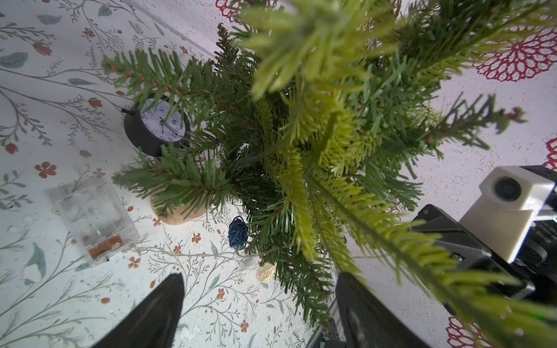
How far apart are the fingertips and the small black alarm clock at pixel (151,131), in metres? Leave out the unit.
0.264
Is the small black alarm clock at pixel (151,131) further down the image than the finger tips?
no
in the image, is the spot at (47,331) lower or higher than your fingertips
lower
